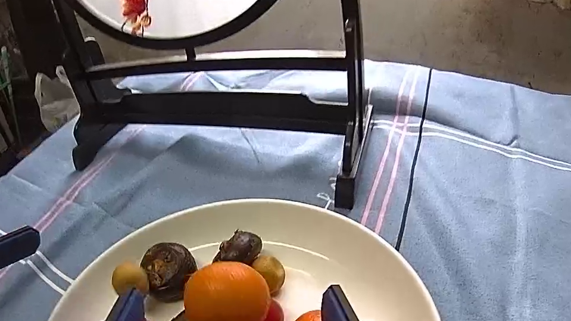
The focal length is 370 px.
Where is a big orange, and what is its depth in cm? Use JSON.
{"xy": [227, 299], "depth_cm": 18.5}
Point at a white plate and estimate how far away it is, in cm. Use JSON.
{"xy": [410, 270], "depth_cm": 20.3}
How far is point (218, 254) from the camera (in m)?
0.246
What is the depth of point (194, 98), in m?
0.399
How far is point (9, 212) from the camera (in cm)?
39.8
